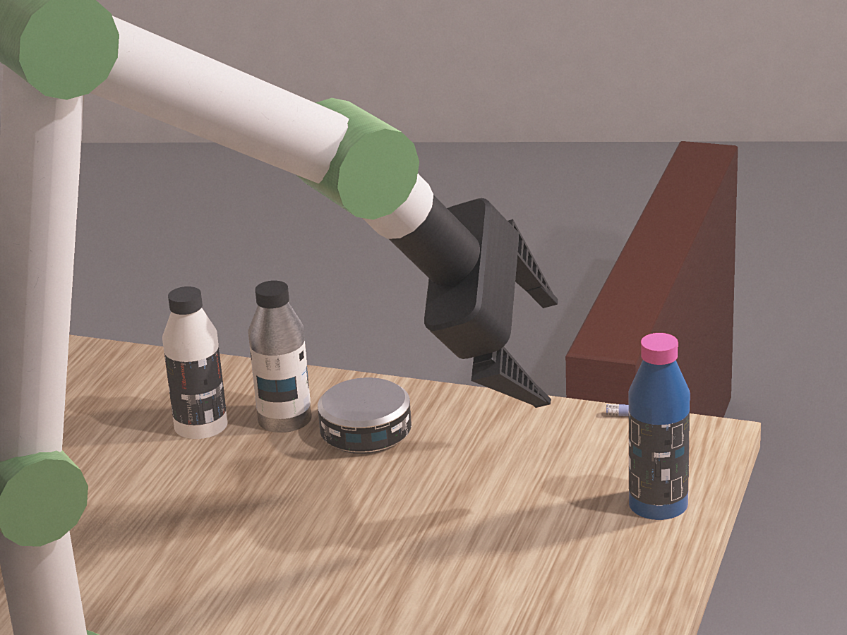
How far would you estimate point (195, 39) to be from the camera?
464.3cm

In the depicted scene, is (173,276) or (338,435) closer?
(338,435)

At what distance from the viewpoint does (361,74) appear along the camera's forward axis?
15.219 feet

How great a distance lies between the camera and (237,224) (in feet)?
14.308

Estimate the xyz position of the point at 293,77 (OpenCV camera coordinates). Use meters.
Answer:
(-0.311, -0.573, 4.663)

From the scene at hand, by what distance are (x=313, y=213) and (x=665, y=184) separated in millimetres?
1329

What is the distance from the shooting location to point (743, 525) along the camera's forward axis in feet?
10.652

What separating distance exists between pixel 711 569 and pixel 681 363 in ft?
4.849

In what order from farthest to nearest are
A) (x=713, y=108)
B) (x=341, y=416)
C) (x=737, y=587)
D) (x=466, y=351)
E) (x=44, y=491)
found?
(x=713, y=108) > (x=737, y=587) > (x=341, y=416) > (x=466, y=351) > (x=44, y=491)

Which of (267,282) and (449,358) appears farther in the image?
(449,358)

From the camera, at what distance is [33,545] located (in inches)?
54.34

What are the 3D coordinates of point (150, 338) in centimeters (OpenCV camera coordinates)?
(-54.8, 4.2, 391.9)

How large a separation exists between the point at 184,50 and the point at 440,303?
0.315 m

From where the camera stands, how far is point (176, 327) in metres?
1.767

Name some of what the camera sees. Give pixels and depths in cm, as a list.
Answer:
- bottle [658, 432]: 161.7 cm

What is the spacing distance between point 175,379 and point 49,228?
499mm

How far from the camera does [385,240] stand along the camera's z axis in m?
4.248

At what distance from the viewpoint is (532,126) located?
15.267ft
